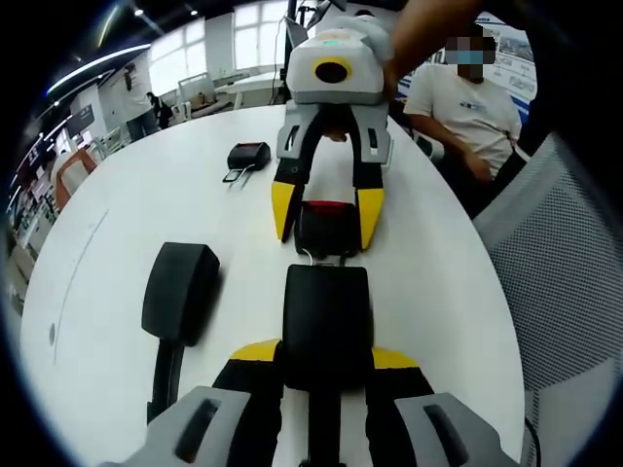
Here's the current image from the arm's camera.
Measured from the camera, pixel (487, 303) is 14 cm away.
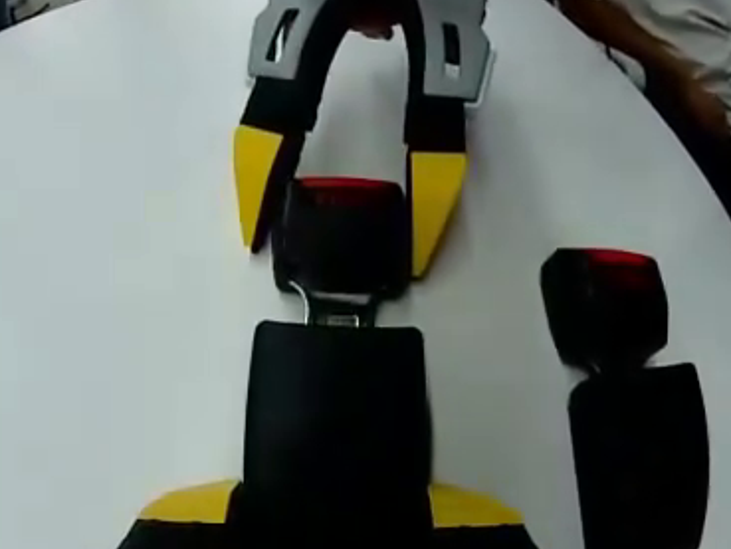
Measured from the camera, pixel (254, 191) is 16 cm away.
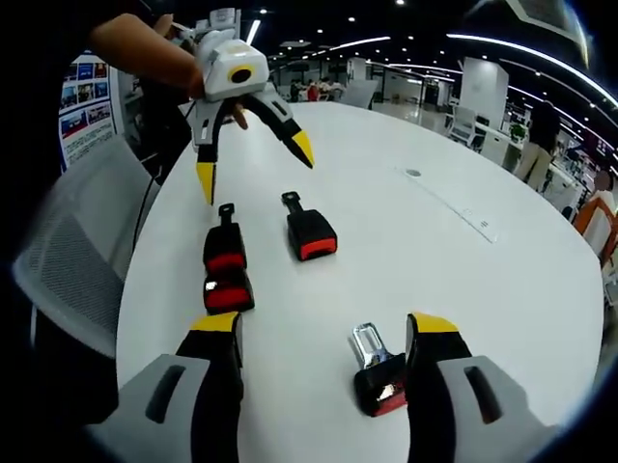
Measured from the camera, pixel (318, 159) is 49 cm away.
